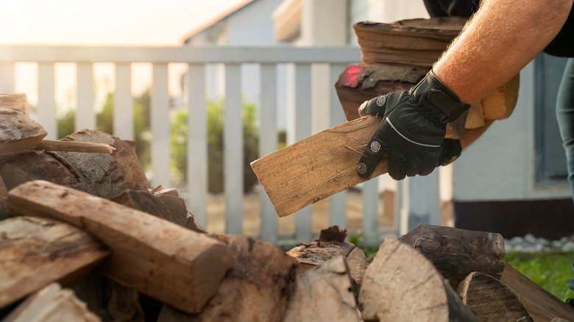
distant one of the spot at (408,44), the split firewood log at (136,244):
spot at (408,44)
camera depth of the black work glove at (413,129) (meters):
1.295
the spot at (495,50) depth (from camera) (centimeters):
121.2
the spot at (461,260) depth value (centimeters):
130.5
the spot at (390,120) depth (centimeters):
129.9
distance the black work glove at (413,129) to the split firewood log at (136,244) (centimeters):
46.0
